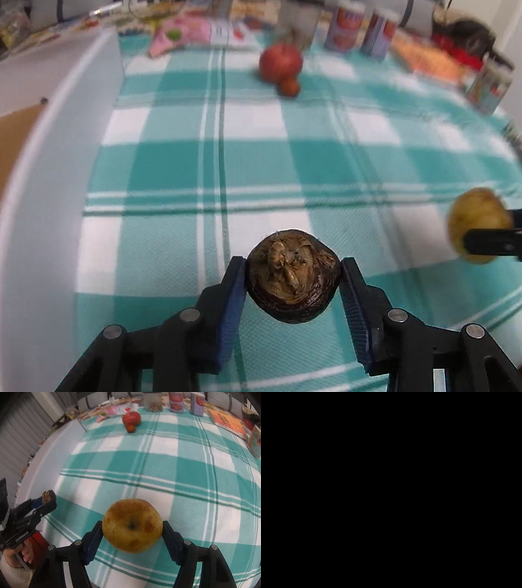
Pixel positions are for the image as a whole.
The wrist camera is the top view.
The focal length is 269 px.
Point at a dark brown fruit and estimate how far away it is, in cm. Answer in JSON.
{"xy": [293, 275], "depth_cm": 10.0}
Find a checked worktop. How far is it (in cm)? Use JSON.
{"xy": [252, 151], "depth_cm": 29.4}
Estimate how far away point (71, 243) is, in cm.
17.4
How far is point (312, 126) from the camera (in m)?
0.342
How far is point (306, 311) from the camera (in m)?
0.102
